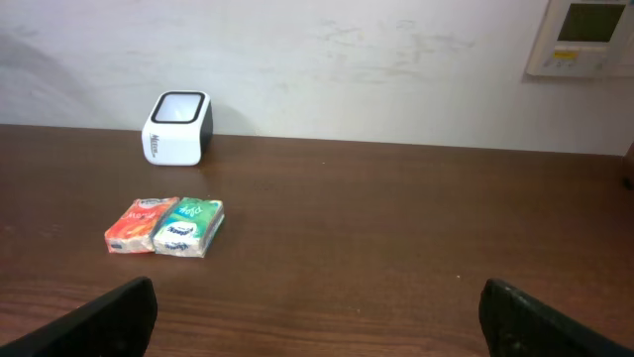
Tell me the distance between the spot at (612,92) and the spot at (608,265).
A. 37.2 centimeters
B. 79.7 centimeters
A
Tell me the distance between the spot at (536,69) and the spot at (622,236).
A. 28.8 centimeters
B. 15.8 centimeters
A
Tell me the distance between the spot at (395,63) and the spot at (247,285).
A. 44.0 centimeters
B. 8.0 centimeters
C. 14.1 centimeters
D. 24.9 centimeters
A
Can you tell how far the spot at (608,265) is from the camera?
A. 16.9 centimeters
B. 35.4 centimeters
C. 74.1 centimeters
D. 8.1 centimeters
B
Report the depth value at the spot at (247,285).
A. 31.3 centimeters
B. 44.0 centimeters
A
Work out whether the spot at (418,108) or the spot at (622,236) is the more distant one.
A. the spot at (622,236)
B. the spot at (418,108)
B
